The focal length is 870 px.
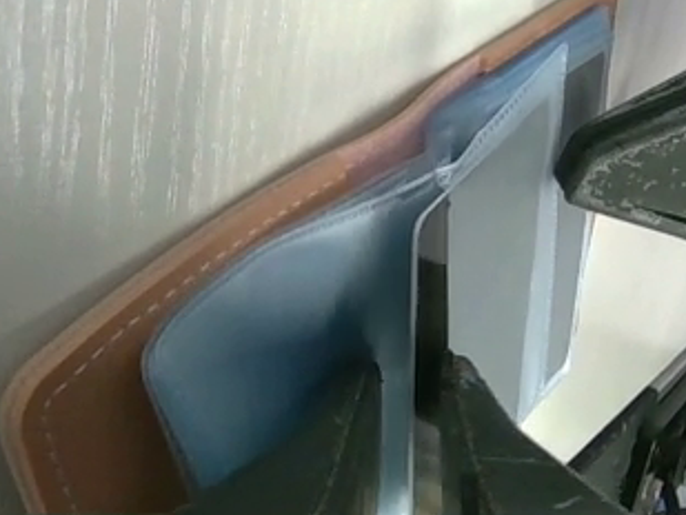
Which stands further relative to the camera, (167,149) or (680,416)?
(680,416)

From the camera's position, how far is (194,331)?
0.344 feet

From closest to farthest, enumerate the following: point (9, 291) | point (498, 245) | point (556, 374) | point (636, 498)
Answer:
1. point (9, 291)
2. point (498, 245)
3. point (556, 374)
4. point (636, 498)

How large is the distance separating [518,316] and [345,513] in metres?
0.093

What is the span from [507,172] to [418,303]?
0.106 feet

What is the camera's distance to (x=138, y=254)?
102 millimetres

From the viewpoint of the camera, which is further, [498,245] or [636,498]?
[636,498]

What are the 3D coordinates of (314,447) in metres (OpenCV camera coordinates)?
(-0.003, 0.022, 0.101)

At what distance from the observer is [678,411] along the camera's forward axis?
428 mm

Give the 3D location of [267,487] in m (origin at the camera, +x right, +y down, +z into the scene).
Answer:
(-0.008, 0.023, 0.089)

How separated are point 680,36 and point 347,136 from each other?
6.39 inches

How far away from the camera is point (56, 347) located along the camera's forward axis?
94 millimetres

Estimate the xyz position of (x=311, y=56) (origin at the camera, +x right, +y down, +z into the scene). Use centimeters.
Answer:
(-0.4, -2.7, 11.6)

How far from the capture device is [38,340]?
94 mm

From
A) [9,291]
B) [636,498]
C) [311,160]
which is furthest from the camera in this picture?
[636,498]

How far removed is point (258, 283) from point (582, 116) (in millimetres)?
102

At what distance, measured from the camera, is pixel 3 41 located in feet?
0.263

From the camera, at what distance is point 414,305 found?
0.474 ft

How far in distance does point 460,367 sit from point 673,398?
12.75 inches

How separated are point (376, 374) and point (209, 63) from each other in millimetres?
57

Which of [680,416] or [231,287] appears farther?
[680,416]

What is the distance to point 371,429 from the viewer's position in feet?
0.417

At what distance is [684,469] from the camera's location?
44.8 cm
